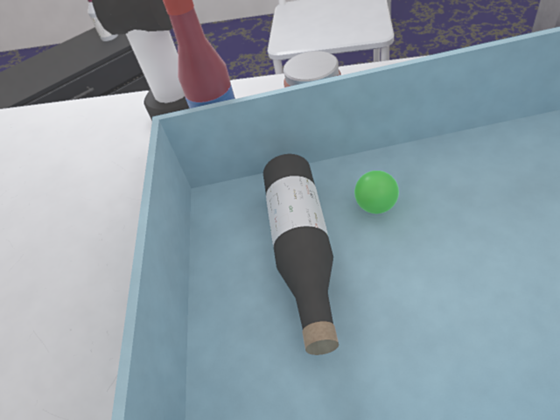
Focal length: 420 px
please estimate depth for point x=85, y=339 Answer: Point x=85, y=339 appears at a camera distance of 45.8 centimeters.
Distance of point x=332, y=83 from camera < 22 centimeters? Write 1 for yes and 0 for no. Answer: 0
What's the camera's distance to point x=205, y=258? Answer: The camera is separated from point x=205, y=258 by 49.9 centimeters.
how about the ball @ x=376, y=192, is it farther than 20 centimeters from the camera
Write 1 for yes and 0 for no. Answer: 1
what depth is the bottle @ x=302, y=247 at Answer: By my estimate, the bottle @ x=302, y=247 is 41.2 centimeters from the camera.
I'm trying to figure out if point x=117, y=12 or point x=480, y=312 is closer to the camera. Which? Answer: Weighing point x=117, y=12 against point x=480, y=312 for camera distance, the nearer is point x=480, y=312.
